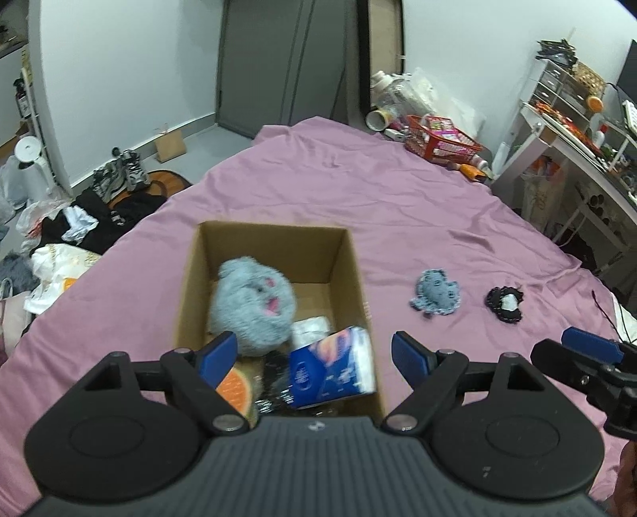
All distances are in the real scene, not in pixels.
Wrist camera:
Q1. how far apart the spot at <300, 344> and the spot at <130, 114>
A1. 1324 millimeters.

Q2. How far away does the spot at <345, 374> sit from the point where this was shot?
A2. 202 millimeters.

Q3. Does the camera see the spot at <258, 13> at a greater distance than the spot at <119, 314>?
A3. Yes.

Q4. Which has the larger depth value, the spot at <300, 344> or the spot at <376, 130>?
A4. The spot at <376, 130>.

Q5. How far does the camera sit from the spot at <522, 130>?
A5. 768 millimeters.

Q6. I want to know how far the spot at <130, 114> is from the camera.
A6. 1010 millimeters.

